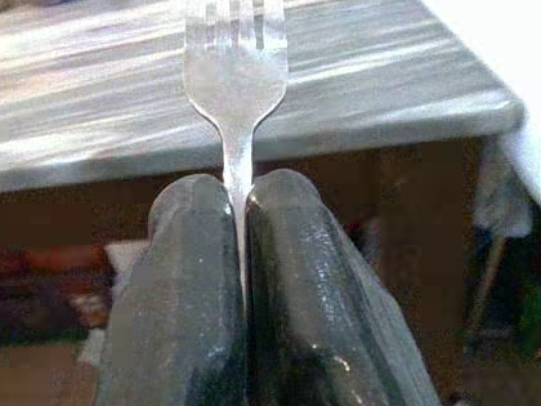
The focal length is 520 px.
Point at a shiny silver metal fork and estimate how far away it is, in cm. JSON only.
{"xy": [233, 72], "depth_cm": 12.1}
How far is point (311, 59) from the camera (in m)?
0.339
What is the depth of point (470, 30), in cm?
32.9
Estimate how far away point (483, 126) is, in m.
0.264
